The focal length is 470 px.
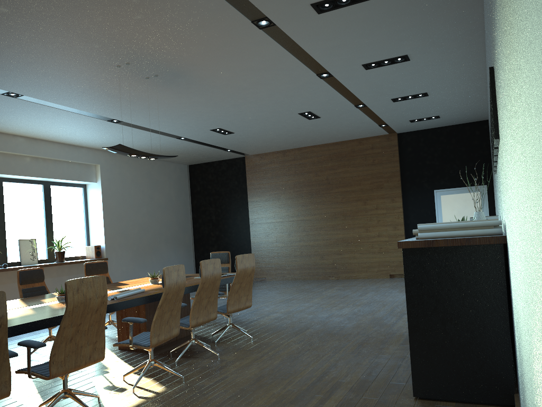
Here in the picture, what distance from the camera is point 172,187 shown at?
46.3ft

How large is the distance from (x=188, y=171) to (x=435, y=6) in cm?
1074

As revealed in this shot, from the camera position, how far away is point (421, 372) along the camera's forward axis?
3.62 meters

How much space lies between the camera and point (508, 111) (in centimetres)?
173

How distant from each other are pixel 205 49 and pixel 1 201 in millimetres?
6316

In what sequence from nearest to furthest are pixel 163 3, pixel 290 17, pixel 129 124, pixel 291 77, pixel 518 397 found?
pixel 518 397, pixel 163 3, pixel 290 17, pixel 291 77, pixel 129 124

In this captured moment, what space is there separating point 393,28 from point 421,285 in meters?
3.49

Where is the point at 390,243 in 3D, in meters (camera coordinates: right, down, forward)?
(3.09, 0.47, 12.10)

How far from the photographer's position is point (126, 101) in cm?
777

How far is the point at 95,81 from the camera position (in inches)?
265

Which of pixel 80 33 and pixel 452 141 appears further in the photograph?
pixel 452 141

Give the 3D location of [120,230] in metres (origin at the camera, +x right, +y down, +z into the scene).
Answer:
(-3.85, 0.13, 12.00)

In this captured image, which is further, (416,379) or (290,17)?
(290,17)

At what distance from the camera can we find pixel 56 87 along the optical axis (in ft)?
22.5

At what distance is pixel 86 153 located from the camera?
11.2 m

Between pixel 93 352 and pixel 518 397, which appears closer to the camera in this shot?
pixel 518 397

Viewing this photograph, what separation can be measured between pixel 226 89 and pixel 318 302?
4.20m

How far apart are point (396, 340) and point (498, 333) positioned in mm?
2251

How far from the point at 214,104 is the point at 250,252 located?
6386mm

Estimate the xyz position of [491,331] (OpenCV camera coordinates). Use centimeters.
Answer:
(160, 77, 340)

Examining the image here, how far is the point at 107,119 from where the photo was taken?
28.9 feet

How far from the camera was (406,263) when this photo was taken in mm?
3653

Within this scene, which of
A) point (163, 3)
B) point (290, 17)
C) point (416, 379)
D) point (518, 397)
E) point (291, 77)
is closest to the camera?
point (518, 397)
